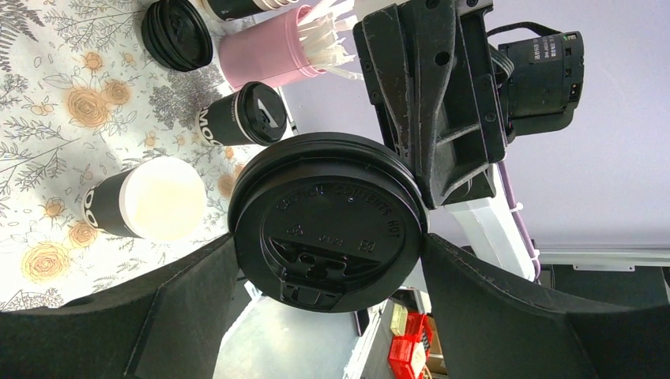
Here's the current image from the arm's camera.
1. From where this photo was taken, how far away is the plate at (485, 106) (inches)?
Plate not visible.
